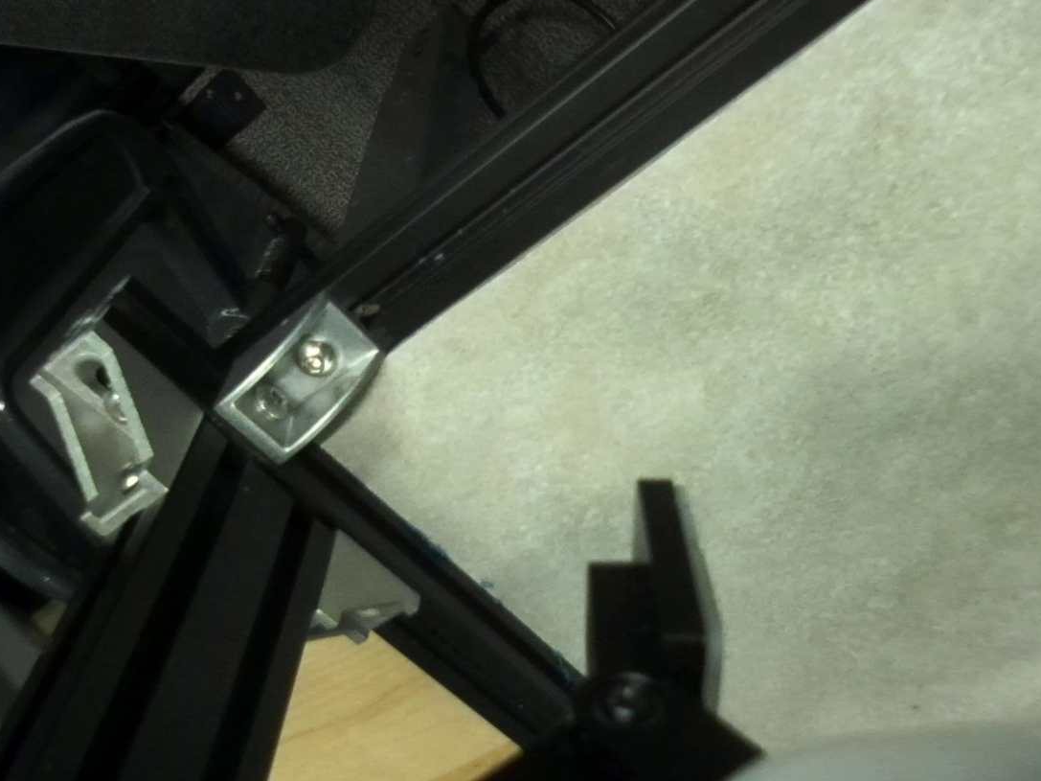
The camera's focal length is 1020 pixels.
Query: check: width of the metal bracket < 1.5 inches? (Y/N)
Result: Y
